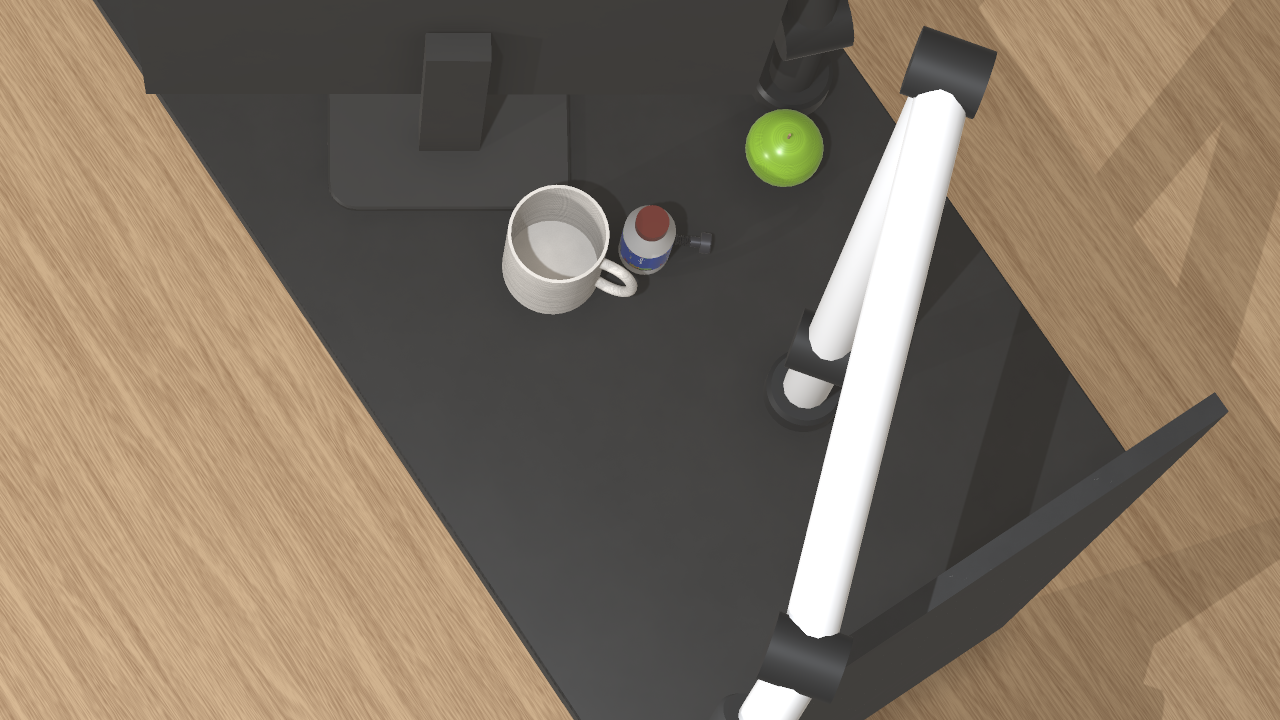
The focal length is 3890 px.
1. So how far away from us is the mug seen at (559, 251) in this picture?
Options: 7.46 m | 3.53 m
3.53 m
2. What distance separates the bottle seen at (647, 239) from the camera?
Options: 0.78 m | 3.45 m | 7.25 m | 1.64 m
3.45 m
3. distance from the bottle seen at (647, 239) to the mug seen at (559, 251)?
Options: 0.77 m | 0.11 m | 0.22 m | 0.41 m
0.11 m
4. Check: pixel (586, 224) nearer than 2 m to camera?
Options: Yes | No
No
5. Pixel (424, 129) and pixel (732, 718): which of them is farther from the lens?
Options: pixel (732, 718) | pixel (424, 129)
pixel (424, 129)
